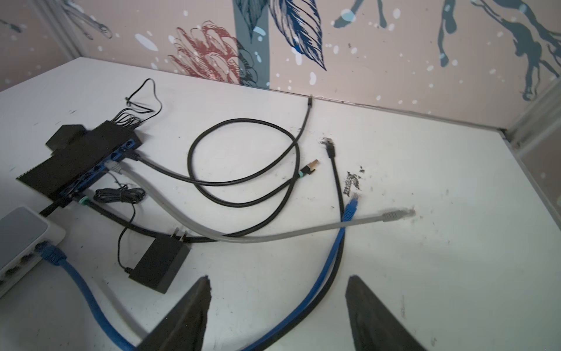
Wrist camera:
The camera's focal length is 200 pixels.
Reading the image from its top edge downward, does the black switch come before the black power adapter? Format: JSON -> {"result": "yes"}
Would turning the camera to the left make the black power adapter drift toward the edge of the frame? Format: JSON -> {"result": "no"}
If the image were displayed upside down on a monitor, which of the black switch or the black power adapter would a viewer see further down the screen? Format: JSON -> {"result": "the black switch"}
If the black power adapter were slid left in the camera's view with the gripper held still, would the two get closer? Format: JSON -> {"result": "no"}
